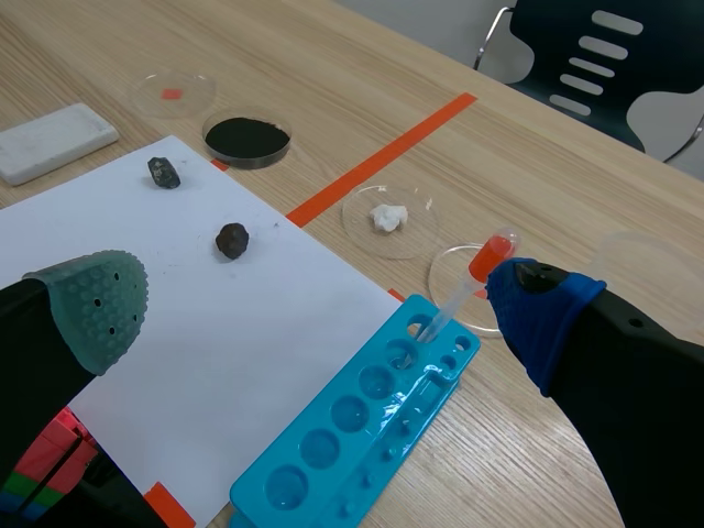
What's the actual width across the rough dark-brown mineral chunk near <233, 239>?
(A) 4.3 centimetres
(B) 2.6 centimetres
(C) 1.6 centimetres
B

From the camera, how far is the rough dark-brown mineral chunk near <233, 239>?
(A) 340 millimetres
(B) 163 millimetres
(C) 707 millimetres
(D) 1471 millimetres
A

